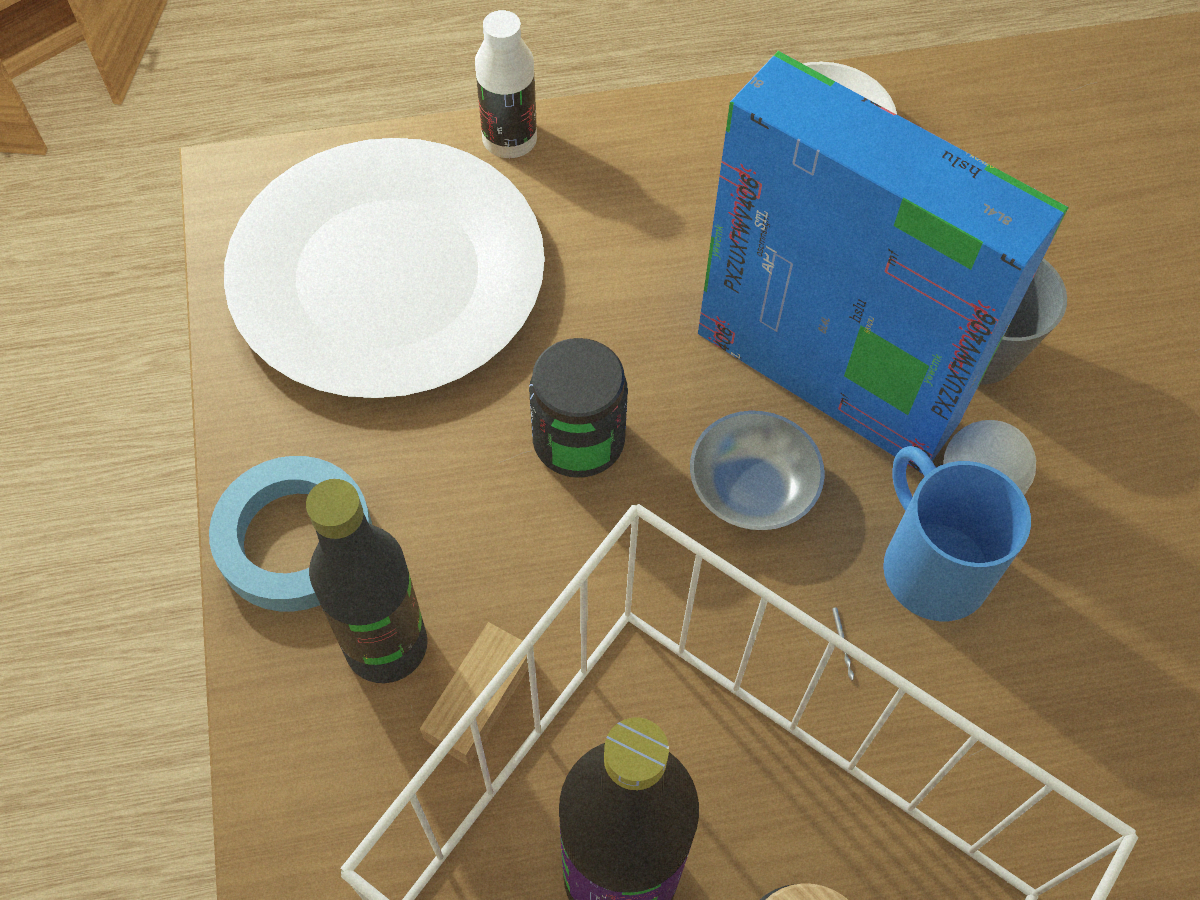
Query: Is the distance from the camera to the bottle @ x=627, y=817 greater than the distance to the mug @ x=960, y=527?
Result: No
Query: Say the depth of the block @ x=468, y=689. (in cm) Tell me briefly.
Result: About 91.4cm from the camera.
Query: Report the point-to-point distance between the block @ x=468, y=689 and the surface at x=460, y=102. (in cm) Tell me briefly.
Result: They're about 159.2cm apart.
Query: Taking the surface at x=1184, y=510 as the closer one, how much farther is the surface at x=460, y=102 in cm? Tell me briefly.
Result: The surface at x=460, y=102 is 128.7cm farther back.
Query: So is the surface at x=975, y=570 further from the camera than 200cm, would you say?
Result: No
Query: Guess how far the surface at x=576, y=465 is from the lens. (in cm) Tell me briefly.
Result: It's 99.8cm away.
Query: Please compute the straight-line distance between the mug @ x=960, y=527 and the bottle @ x=627, y=817. (in cm) Tell me briefly.
Result: Roughly 43.5cm.
Query: Depth reading at the surface at x=830, y=893 in cm? Tell me briefly.
Result: About 75.1cm from the camera.
